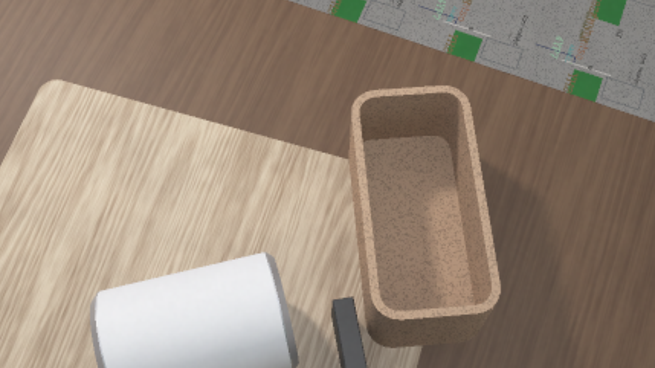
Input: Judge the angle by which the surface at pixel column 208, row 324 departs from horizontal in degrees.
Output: ~13 degrees
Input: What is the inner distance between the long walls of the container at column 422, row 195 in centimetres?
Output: ~6.6 cm
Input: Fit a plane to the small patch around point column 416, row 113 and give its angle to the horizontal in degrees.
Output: ~90 degrees
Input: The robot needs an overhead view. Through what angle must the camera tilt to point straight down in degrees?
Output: ~25 degrees
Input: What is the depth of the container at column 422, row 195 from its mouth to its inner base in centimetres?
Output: ~6.0 cm
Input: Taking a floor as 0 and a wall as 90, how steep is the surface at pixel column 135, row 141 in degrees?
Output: ~0 degrees
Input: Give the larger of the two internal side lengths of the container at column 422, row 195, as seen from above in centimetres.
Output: ~14.2 cm
